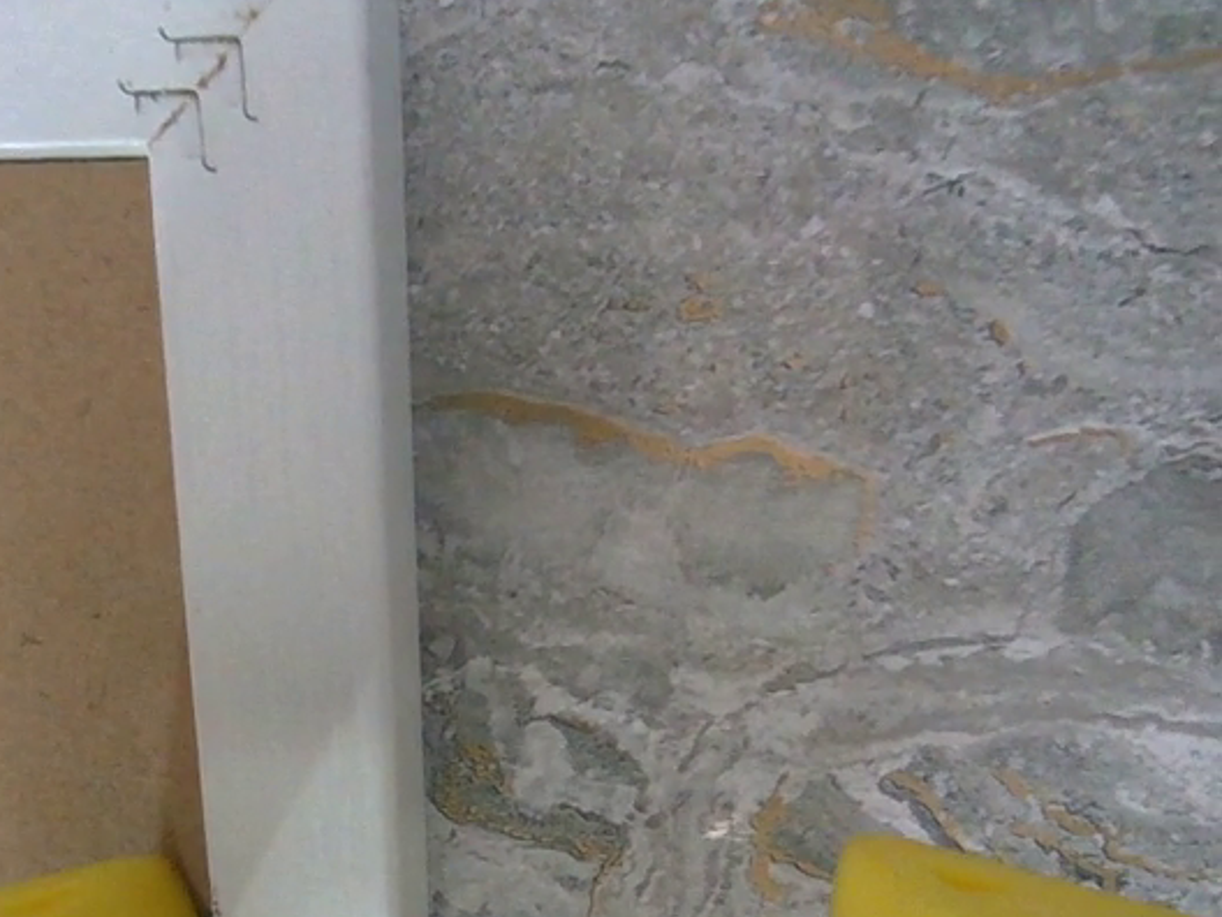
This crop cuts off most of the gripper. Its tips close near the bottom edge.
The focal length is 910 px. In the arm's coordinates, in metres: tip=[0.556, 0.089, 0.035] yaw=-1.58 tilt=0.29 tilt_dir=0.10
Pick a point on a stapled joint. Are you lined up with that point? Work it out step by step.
Stapled joint: at (195, 93)
Spot straight below the gripper: (502, 814)
Error right in the picture ≈ -0.027 m
Error up in the picture ≈ 0.079 m
Picture right, in the arm's axes = (cos(yaw), sin(yaw)) = (cos(-1.58), sin(-1.58)) = (-0.009, -1.000)
Picture up, in the arm's axes = (-sin(yaw), cos(yaw)) = (1.000, -0.009)
Move = error right × picture right + error up × picture up = -0.027 × (-0.009, -1.000) + 0.079 × (1.000, -0.009) = (0.079, 0.026) m
Goal = tip + move = (0.556, 0.089) + (0.079, 0.026) = (0.635, 0.115) m
Distance to move = √(0.079² + 0.026²) = 0.083 m
Lined up (within 0.02 m)? 0.083 ≥ 0.02, so no
